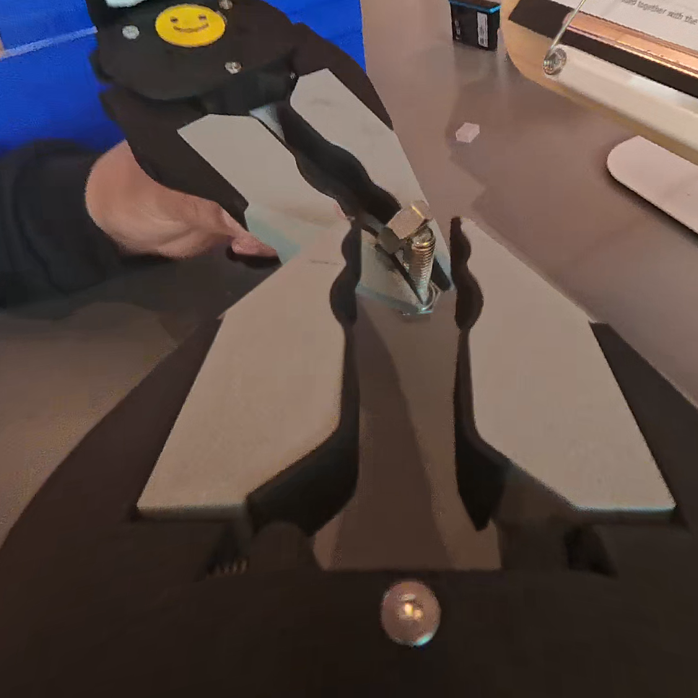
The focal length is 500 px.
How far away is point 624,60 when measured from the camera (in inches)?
7.12

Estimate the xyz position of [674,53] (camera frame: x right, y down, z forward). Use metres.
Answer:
(0.129, -0.118, 0.165)

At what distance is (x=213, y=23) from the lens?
186mm

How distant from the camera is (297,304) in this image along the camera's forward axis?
0.100 meters

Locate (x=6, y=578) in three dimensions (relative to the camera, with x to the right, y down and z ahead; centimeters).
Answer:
(-3.7, 2.4, 6.6)

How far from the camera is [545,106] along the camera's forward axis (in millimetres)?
335

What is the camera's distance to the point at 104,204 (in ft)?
0.818

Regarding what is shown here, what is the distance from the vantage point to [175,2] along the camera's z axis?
19.0cm

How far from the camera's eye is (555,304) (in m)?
0.095

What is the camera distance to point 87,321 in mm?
304

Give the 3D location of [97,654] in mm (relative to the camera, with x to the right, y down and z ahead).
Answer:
(-22, 27, 56)

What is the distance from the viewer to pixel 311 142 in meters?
0.176
